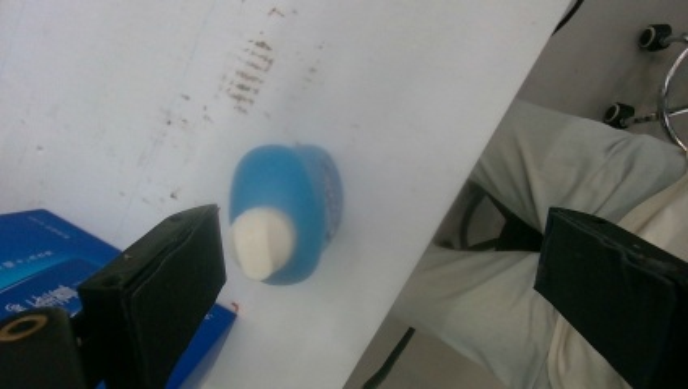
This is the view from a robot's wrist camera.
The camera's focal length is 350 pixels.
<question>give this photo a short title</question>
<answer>gripper above a scuffed white table</answer>
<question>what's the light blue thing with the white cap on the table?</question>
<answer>a small plastic bottle</answer>
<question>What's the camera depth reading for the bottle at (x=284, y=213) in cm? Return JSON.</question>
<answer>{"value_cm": 18.3}</answer>
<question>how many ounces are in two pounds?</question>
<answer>32 ounces</answer>
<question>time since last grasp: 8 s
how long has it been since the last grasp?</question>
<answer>8 seconds</answer>
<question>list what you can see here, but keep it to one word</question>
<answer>can't, there are several things in view</answer>
